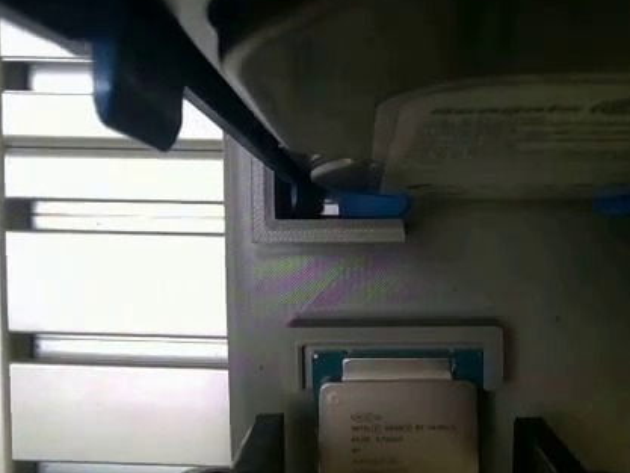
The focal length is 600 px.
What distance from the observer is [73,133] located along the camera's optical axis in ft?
0.58

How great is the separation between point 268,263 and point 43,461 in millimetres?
94

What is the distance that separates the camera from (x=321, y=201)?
0.16 m

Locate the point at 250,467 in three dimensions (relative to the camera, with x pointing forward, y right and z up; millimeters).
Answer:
(112, -12, -44)

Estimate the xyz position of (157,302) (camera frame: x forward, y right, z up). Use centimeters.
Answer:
(17.7, -4.6, -2.0)

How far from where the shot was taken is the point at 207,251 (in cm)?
17.5

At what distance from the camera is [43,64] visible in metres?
0.18

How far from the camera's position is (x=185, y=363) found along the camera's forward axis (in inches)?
7.00

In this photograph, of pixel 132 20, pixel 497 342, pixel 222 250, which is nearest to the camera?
pixel 132 20

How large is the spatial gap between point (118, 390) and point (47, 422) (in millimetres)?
24

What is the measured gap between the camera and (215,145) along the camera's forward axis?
0.571ft

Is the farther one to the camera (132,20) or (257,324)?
(257,324)

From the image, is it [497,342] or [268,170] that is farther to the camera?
[497,342]

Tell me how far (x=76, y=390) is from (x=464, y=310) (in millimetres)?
117

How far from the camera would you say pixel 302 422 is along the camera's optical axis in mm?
167

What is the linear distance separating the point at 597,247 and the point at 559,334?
2.6 centimetres

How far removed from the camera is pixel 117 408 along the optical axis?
0.18 meters

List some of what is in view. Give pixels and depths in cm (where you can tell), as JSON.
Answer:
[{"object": "hard drive", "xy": [592, 120]}, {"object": "cpu", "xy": [399, 451], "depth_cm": 15.3}]
